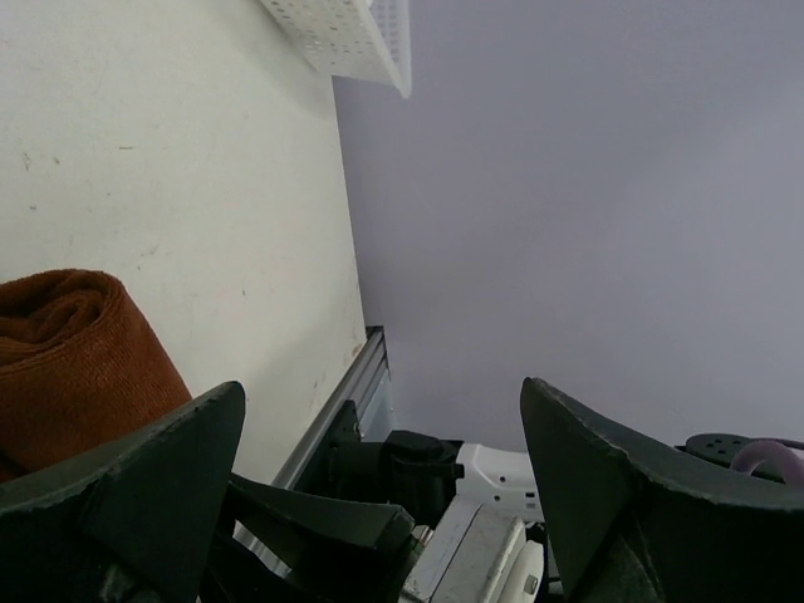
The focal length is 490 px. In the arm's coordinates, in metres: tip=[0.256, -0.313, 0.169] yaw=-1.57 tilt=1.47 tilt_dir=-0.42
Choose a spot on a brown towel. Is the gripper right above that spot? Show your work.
Brown towel: pixel (88, 373)
Where the gripper would land: (114, 393)
Error right in the image ≈ -0.009 m
Error up in the image ≈ 0.006 m
Image right, in the arm's axes = (cos(yaw), sin(yaw)) = (cos(-1.57), sin(-1.57)) = (0.001, -1.000)
Image up, in the arm's axes = (-sin(yaw), cos(yaw)) = (1.000, 0.001)
Move = error right * image right + error up * image up = -0.009 * (0.001, -1.000) + 0.006 * (1.000, 0.001) = (0.006, 0.009) m
Target = tip + move = (0.256, -0.313) + (0.006, 0.009) = (0.262, -0.304) m
Distance to move = sqrt(0.006^2 + 0.009^2) = 0.011 m
Lined up (within 0.02 m)? 0.011 < 0.02, so yes
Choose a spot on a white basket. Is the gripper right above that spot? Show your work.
White basket: pixel (349, 38)
Where the gripper would land: (114, 393)
Error right in the image ≈ 0.190 m
Error up in the image ≈ 0.347 m
Image right, in the arm's axes = (cos(yaw), sin(yaw)) = (cos(-1.57), sin(-1.57)) = (0.001, -1.000)
Image up, in the arm's axes = (-sin(yaw), cos(yaw)) = (1.000, 0.001)
Move = error right * image right + error up * image up = 0.190 * (0.001, -1.000) + 0.347 * (1.000, 0.001) = (0.347, -0.190) m
Target = tip + move = (0.256, -0.313) + (0.347, -0.190) = (0.603, -0.503) m
Distance to move = sqrt(0.347^2 + (-0.190)^2) = 0.396 m
Lined up (within 0.02 m)? 0.396 >= 0.02, so no
